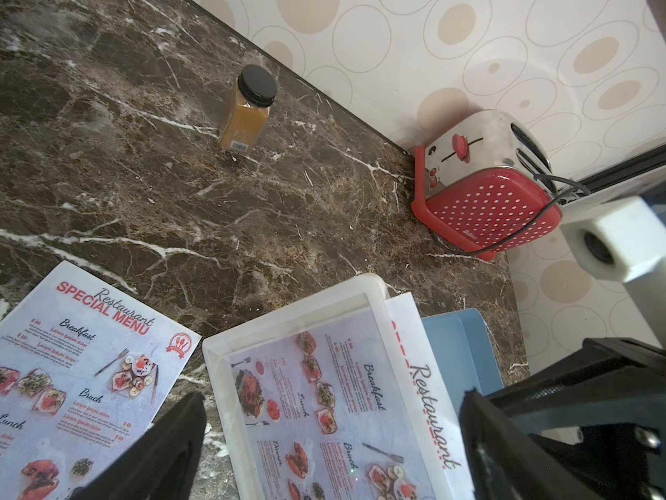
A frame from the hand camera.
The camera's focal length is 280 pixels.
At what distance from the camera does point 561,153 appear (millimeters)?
Depth: 668 mm.

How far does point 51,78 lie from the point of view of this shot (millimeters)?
I'd estimate 291 mm.

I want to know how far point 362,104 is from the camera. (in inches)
The depth is 23.7 in.

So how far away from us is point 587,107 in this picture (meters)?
It's roughly 0.567 m from the lens.

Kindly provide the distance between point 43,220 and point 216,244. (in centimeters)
About 15.1 cm apart.

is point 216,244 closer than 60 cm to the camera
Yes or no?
yes

